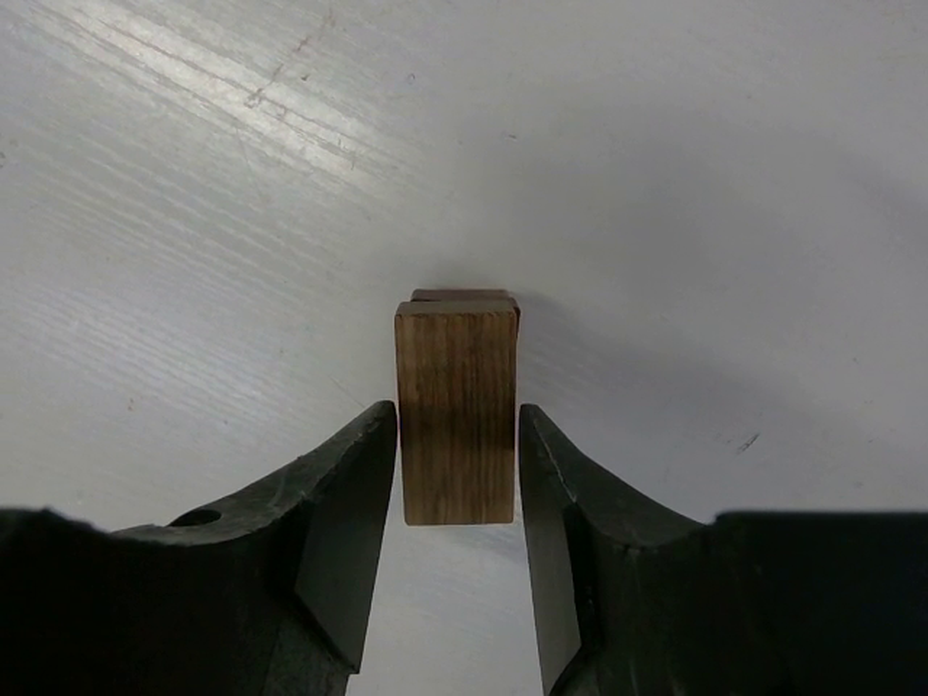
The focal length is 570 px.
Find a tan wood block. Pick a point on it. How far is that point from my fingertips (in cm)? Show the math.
Where the fingertips would meet: pixel (454, 417), depth: about 14.9 cm
Tan wood block: pixel (457, 413), depth: about 14.5 cm
Forward = object depth - fingertip depth = 14.5 - 14.9 = -0.4 cm
Right of the fingertips: about 0.1 cm
Down from the fingertips: about -0.1 cm
Straight-line distance = sqrt(forward^2 + right^2 + down^2) = sqrt((-0.4)^2 + 0.1^2 + (-0.1)^2) = 0.4 cm
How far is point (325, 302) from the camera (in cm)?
18.0
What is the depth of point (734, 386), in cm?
19.5
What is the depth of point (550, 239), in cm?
17.7
